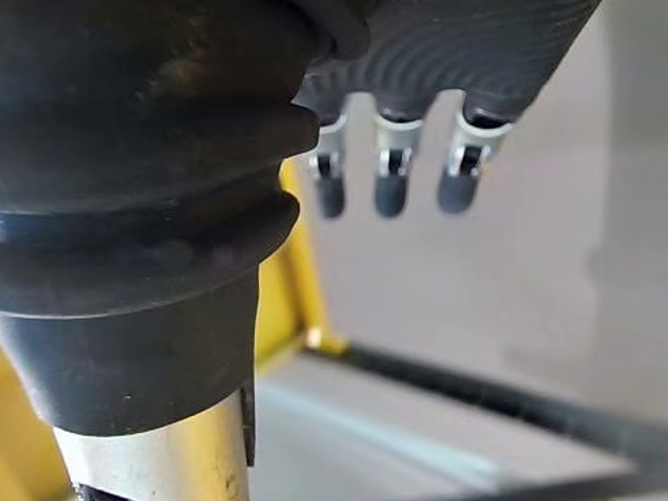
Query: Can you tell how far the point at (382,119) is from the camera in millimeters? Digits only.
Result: 134
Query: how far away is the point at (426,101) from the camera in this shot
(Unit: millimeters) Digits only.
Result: 107
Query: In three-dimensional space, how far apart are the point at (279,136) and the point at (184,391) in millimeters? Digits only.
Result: 46
